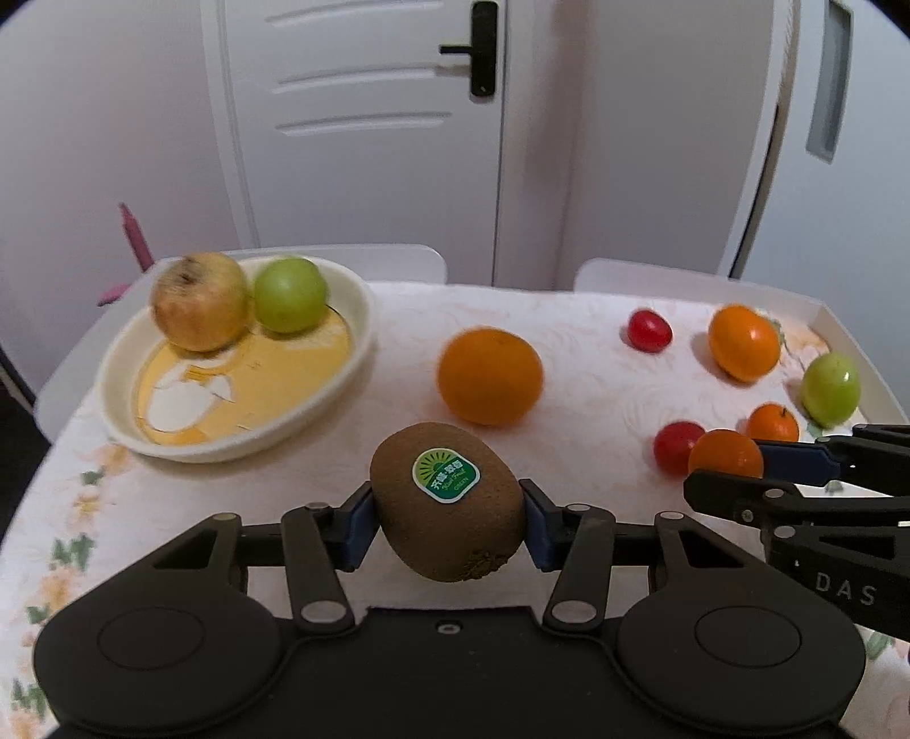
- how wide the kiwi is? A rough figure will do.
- I'd say 4 centimeters.
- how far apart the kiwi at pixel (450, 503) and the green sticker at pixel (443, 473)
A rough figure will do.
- approx 1 centimeter
